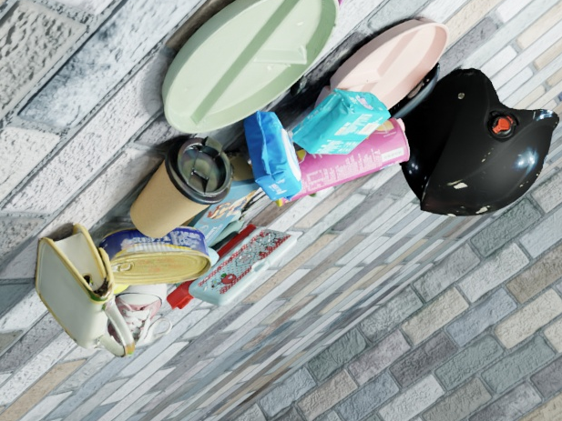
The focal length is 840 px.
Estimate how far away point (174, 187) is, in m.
1.007
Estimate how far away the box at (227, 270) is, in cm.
136.2
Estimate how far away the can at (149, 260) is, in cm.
112.1
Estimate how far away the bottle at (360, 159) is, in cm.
134.7
